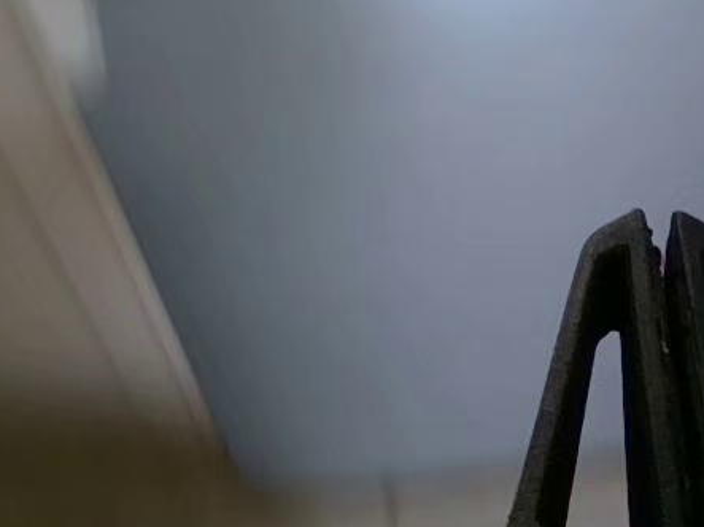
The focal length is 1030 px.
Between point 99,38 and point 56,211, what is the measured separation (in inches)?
10.35

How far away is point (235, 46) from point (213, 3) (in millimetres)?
32

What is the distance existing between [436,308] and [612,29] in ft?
0.974

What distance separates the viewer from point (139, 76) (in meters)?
0.640

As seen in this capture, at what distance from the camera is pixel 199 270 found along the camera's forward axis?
78.4 centimetres

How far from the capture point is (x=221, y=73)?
0.637 m

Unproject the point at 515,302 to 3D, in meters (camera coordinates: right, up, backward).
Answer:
(0.134, -0.031, -0.826)

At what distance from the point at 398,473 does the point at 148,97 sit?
0.531 meters

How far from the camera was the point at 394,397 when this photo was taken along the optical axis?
0.930 metres

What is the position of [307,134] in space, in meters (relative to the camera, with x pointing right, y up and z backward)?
(-0.025, 0.083, -0.676)

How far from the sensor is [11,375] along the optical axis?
1.028m

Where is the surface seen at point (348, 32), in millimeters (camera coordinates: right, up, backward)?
(1, 135, -612)

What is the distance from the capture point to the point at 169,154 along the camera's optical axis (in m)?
0.689

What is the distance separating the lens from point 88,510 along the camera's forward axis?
1.118 meters

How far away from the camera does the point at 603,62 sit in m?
0.630

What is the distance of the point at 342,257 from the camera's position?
77.7cm

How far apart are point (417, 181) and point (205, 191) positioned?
140 millimetres

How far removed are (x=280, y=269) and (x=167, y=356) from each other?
0.265 metres
